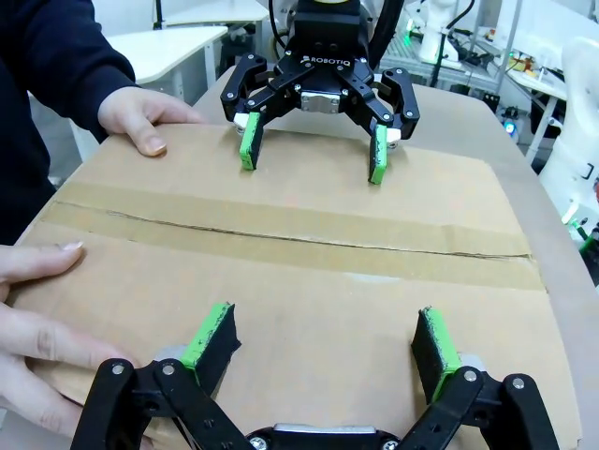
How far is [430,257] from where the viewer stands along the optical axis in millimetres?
183

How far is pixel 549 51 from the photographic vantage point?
1.22 metres

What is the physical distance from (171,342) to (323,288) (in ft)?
0.26

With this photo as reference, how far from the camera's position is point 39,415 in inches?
3.83

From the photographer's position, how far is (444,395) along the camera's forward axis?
0.08 meters

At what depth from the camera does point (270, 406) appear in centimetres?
12.0

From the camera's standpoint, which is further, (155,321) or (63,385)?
(155,321)

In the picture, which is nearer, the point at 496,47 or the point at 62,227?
the point at 62,227

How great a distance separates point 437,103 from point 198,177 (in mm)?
565

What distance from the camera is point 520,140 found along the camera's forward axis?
6.536ft

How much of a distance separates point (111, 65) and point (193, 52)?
692 millimetres

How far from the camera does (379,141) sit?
0.753ft

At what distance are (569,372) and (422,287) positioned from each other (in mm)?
95

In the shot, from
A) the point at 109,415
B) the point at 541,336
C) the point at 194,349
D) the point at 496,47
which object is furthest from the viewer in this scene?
the point at 496,47

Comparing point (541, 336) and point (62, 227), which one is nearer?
point (541, 336)

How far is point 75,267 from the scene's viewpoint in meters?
0.17

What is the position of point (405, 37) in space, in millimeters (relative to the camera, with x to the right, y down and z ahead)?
(659, -1192, 1808)

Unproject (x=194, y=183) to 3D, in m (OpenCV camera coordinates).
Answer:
(-0.074, -0.033, 0.230)

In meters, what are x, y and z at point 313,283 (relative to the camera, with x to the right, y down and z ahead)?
(0.007, 0.027, 0.173)

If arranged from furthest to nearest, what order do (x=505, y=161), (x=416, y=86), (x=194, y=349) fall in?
(x=416, y=86) → (x=505, y=161) → (x=194, y=349)

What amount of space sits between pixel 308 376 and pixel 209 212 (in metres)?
0.12

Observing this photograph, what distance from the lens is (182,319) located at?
0.498ft

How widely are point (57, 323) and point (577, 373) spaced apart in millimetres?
400
